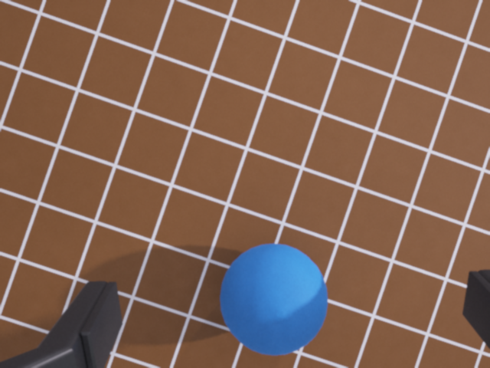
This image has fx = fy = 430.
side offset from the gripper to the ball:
left 0.005 m
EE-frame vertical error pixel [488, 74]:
up 0.052 m
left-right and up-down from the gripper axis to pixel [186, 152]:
left 0.031 m and up 0.028 m
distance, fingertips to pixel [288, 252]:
0.013 m
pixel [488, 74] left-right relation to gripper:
right
